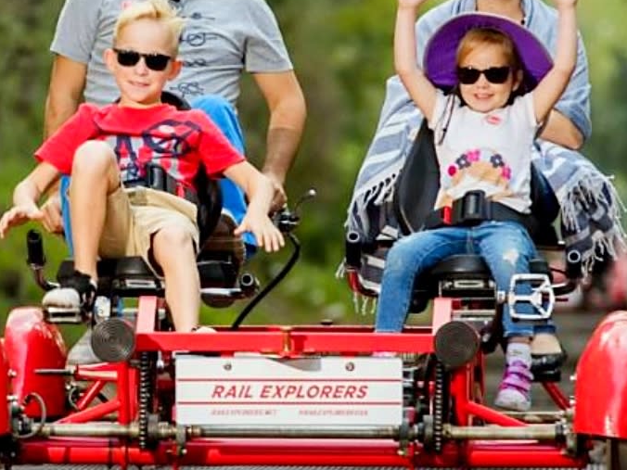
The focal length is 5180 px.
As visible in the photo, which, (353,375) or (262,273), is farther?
(262,273)

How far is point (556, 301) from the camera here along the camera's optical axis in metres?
16.6

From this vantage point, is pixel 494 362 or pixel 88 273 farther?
pixel 494 362

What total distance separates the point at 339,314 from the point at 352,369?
39.2 meters

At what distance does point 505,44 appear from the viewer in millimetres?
16837

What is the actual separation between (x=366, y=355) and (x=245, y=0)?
9.44 ft

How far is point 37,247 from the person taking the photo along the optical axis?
1654 cm

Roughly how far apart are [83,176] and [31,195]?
0.50 m

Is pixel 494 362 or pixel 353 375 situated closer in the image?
pixel 353 375

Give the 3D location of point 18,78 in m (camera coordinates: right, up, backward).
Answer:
(-2.73, 1.45, -47.87)

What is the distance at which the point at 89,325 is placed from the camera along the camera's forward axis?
55.3ft

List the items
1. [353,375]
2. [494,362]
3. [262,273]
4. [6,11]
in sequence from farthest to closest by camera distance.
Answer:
[262,273] → [6,11] → [494,362] → [353,375]

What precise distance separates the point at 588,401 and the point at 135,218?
1.64 m

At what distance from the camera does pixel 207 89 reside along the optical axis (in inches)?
718

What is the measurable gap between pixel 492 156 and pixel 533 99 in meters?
0.22

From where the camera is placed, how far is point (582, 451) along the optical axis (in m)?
16.0

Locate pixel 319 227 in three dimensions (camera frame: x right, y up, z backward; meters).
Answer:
(0.08, 0.10, -72.22)

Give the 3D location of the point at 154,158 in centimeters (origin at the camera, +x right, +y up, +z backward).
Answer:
(-51, 25, -1673)

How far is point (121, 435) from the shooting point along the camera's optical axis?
52.8 feet

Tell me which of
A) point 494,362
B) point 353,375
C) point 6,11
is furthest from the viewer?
point 6,11

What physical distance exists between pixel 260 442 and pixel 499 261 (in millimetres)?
951

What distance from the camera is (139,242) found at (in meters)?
16.4

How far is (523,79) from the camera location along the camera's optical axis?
17090 millimetres
